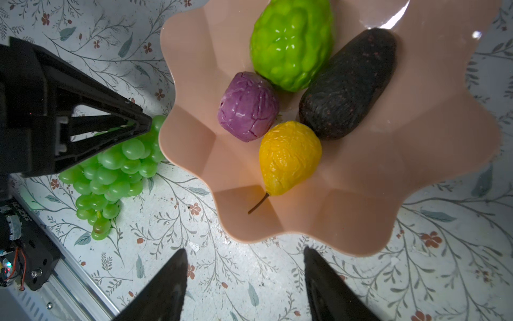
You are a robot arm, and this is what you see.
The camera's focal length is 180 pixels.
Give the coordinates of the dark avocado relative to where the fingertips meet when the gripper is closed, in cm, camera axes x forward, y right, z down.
4.1, 7.1, -9.3
